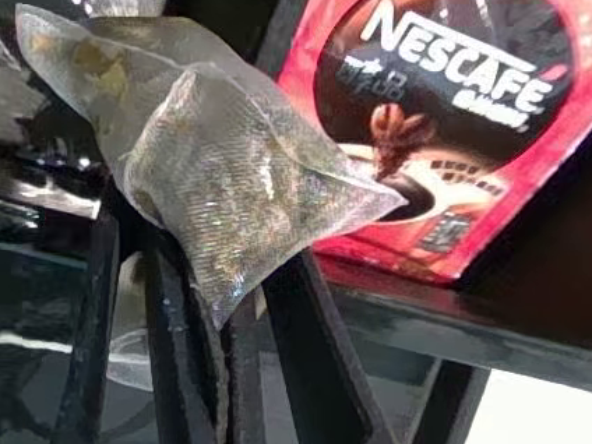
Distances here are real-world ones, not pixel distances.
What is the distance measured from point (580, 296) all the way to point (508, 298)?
13 mm

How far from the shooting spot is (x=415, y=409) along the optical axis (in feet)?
0.748

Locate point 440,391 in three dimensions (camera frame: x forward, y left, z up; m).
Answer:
(0.224, -0.033, -0.040)

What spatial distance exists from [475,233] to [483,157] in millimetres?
16

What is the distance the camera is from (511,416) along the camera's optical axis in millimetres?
243

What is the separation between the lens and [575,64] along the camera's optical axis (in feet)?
0.555

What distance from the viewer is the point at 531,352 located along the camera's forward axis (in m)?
0.162

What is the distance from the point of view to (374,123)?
6.55 inches

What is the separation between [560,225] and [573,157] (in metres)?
0.013

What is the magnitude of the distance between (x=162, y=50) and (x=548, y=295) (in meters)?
0.091

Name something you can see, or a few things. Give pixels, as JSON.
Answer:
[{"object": "grey-green tea bag", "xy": [196, 148]}]

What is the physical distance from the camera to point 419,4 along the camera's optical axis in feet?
0.524

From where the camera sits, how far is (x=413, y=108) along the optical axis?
16.7 centimetres

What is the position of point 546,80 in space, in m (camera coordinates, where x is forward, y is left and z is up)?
(0.170, -0.042, 0.025)

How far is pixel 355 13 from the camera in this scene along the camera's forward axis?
0.519ft
